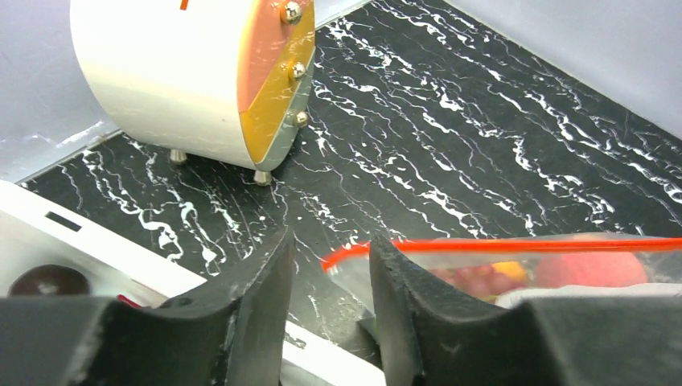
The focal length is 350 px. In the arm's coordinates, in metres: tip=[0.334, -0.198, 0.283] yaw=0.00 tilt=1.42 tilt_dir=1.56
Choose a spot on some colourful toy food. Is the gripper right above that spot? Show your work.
Colourful toy food: pixel (48, 281)
Where the gripper would land: (315, 342)
Gap right in the image ≈ -0.272 m
Gap up in the image ≈ 0.044 m
Image right, in the arm's axes = (cos(yaw), sin(yaw)) = (cos(0.00), sin(0.00)) = (1.000, 0.000)
Image up, in the arm's axes = (-sin(yaw), cos(yaw)) = (0.000, 1.000)
Move = gap right * image right + gap up * image up = -0.272 * (1.000, 0.000) + 0.044 * (0.000, 1.000) = (-0.272, 0.044) m
New position = tip + move = (0.334, -0.198) + (-0.272, 0.044) = (0.062, -0.154) m
Length of the move = sqrt((-0.272)^2 + 0.044^2) = 0.276 m
Lined up (within 0.02 m)? 0.276 >= 0.02, so no
